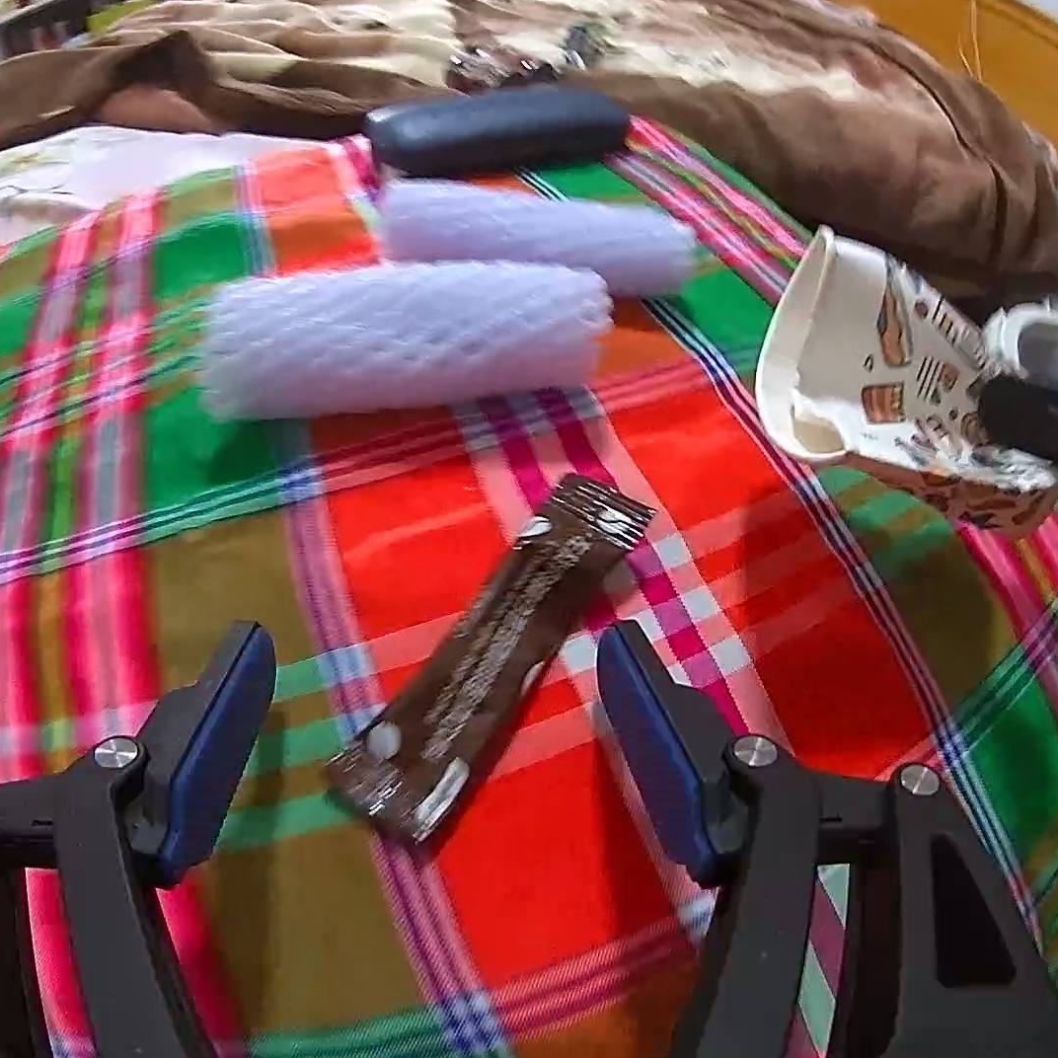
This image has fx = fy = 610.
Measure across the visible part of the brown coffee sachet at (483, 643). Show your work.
Actual span ≈ 2.1 cm
Edge pixels: (456, 621), (533, 684)
Span in the image = √((533 - 456)² + (684 - 621)²) = 99 px
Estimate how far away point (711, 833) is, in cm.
6.5
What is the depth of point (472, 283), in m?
0.159
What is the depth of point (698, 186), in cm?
26.5
